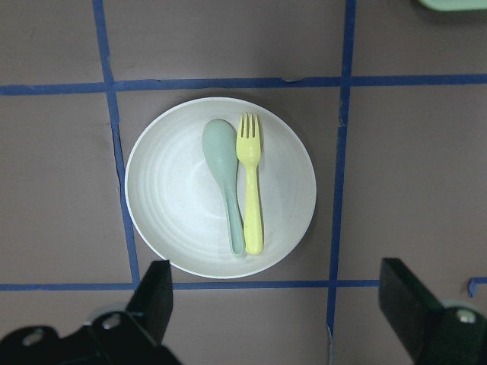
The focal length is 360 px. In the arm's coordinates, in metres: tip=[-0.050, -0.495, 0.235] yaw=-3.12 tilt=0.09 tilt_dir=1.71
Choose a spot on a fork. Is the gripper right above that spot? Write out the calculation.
Fork: pixel (249, 133)
Going straight down, the gripper lands at: (262, 154)
Gap right in the image: about -0.014 m
Gap up in the image: about 0.023 m
Image right, in the arm's axes = (cos(yaw), sin(yaw)) = (cos(-3.12), sin(-3.12)) = (-1.000, -0.022)
Image up, in the arm's axes = (-sin(yaw), cos(yaw)) = (0.022, -1.000)
Move = gap right * image right + gap up * image up = -0.014 * (-1.000, -0.022) + 0.023 * (0.022, -1.000) = (0.015, -0.023) m
New position = tip + move = (-0.050, -0.495) + (0.015, -0.023) = (-0.035, -0.518) m
Distance to move = sqrt(0.015^2 + (-0.023)^2) = 0.027 m
Lined up (within 0.02 m)? 0.027 >= 0.02, so no
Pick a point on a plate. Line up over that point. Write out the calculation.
Plate: pixel (175, 201)
Going straight down, the gripper lands at: (262, 154)
Gap right in the image: about -0.098 m
Gap up in the image: about -0.054 m
Image right, in the arm's axes = (cos(yaw), sin(yaw)) = (cos(-3.12), sin(-3.12)) = (-1.000, -0.022)
Image up, in the arm's axes = (-sin(yaw), cos(yaw)) = (0.022, -1.000)
Move = gap right * image right + gap up * image up = -0.098 * (-1.000, -0.022) + (-0.054) * (0.022, -1.000) = (0.097, 0.056) m
New position = tip + move = (-0.050, -0.495) + (0.097, 0.056) = (0.047, -0.439) m
Distance to move = sqrt(0.097^2 + 0.056^2) = 0.112 m
Already lined up (within 0.02 m)? 0.112 >= 0.02, so no
